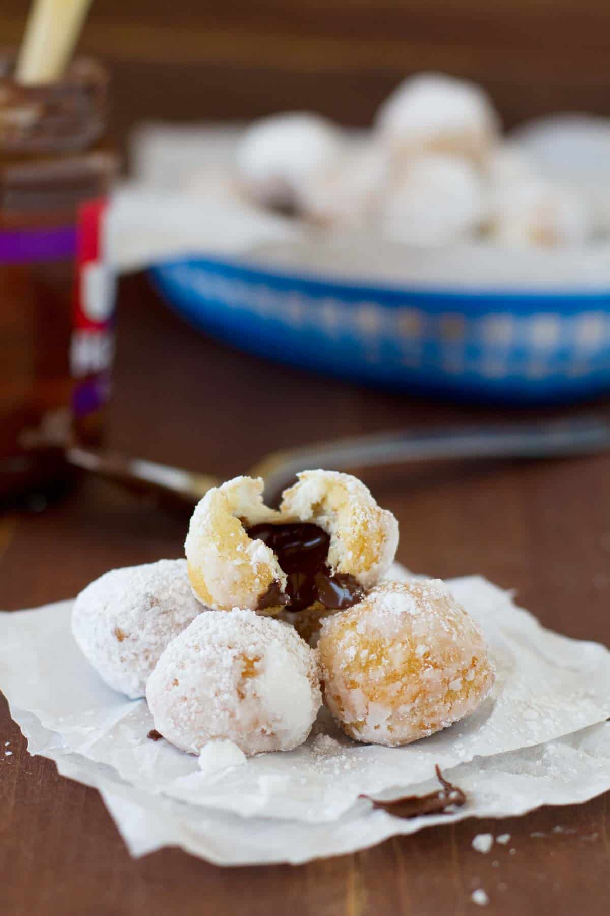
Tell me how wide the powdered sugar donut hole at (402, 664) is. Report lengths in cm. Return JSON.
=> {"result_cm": 3.3}
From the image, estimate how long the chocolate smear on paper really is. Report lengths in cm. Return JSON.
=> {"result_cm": 2.0}
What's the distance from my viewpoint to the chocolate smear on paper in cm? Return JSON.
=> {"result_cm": 32.9}
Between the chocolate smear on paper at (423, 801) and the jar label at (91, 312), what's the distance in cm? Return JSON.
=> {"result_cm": 22.6}
